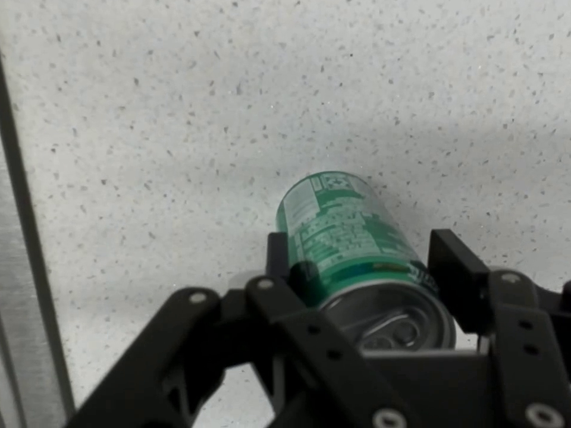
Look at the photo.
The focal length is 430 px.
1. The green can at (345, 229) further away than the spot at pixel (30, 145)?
nope
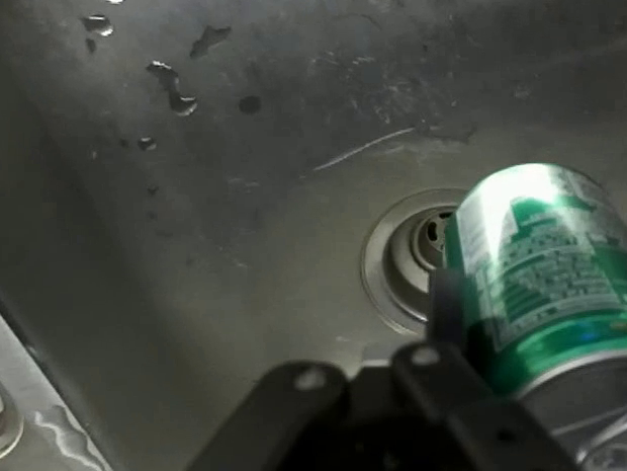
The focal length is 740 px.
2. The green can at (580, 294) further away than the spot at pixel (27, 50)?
nope
